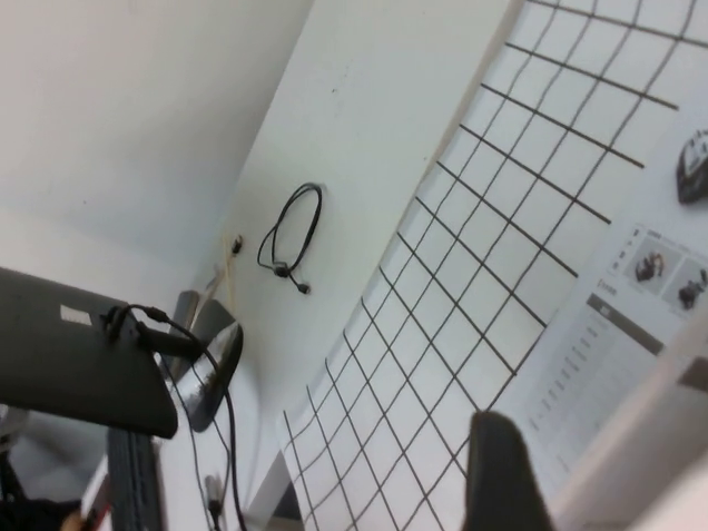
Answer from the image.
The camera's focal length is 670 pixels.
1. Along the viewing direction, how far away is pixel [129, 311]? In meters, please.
roughly 0.93 meters
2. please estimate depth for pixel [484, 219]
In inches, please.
roughly 22 inches
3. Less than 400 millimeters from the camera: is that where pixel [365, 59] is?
no
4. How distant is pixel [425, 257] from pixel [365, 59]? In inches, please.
roughly 14 inches
